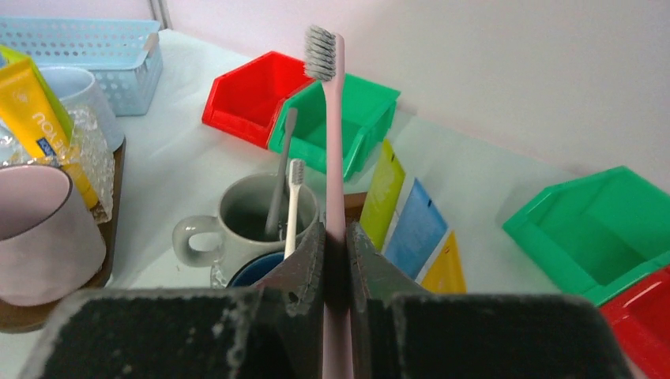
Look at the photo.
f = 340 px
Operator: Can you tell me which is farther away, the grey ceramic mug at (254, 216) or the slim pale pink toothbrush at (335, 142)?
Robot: The grey ceramic mug.
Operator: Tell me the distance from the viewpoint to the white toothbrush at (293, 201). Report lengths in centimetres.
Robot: 26.9 centimeters.
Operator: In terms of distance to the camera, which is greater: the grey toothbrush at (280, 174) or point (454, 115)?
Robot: Point (454, 115).
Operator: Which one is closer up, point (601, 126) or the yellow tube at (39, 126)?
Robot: The yellow tube at (39, 126).
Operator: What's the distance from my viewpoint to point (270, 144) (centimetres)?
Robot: 46.1 centimeters.
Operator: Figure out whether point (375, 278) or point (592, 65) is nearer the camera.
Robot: Point (375, 278).
